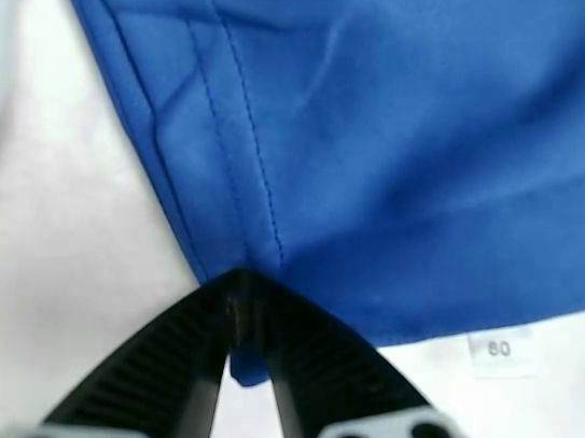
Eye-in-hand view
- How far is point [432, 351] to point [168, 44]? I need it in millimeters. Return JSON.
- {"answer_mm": 109}
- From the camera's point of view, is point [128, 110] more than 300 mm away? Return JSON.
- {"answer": false}
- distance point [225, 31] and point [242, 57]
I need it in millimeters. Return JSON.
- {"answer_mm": 8}
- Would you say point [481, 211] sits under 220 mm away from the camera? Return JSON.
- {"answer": true}
